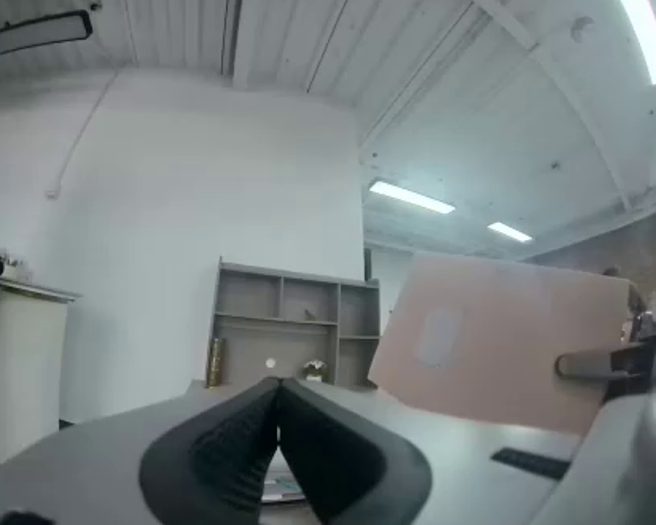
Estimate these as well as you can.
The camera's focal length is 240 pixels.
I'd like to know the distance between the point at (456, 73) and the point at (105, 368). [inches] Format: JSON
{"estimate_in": 120.2}
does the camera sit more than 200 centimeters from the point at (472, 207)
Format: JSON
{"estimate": true}
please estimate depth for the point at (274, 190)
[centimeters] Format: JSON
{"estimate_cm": 139.9}
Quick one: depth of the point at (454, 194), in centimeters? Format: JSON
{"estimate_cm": 341.0}
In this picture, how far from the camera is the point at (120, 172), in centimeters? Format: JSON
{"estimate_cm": 100.1}
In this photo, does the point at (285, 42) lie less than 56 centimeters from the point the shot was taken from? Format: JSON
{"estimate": false}
